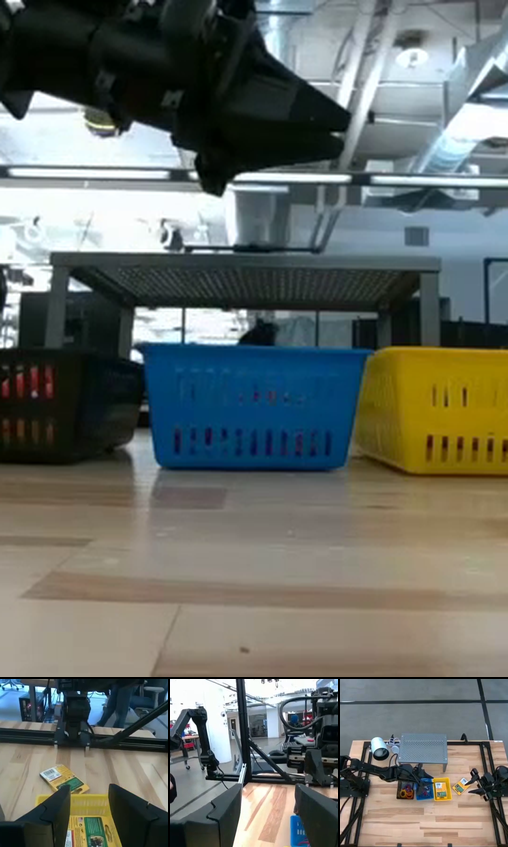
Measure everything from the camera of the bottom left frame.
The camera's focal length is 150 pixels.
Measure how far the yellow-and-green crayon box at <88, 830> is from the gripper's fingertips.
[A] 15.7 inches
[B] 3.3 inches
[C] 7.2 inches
[C]

